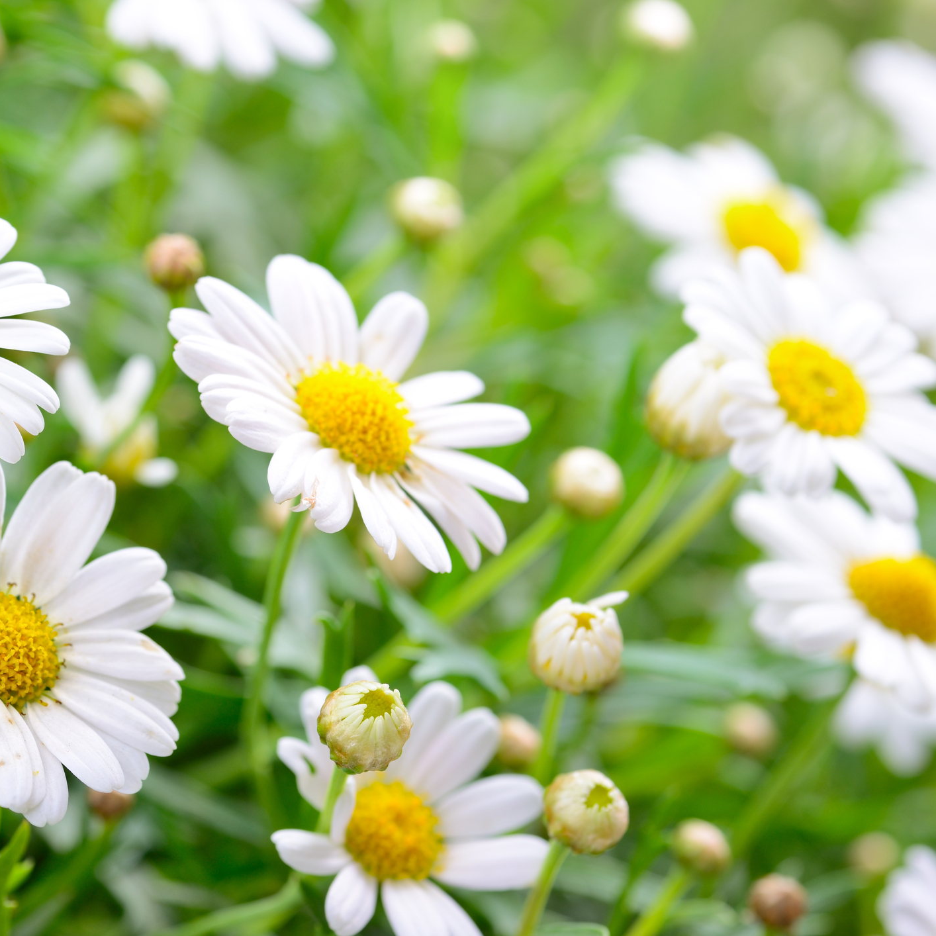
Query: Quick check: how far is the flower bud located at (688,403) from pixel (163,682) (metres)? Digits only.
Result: 0.078
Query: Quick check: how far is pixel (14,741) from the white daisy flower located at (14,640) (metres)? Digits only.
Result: 0.012
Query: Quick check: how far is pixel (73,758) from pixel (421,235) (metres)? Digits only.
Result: 0.117
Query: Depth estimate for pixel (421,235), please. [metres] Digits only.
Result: 0.260
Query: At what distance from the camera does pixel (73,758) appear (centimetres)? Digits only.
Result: 17.4
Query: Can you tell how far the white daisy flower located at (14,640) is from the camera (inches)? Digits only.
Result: 7.1
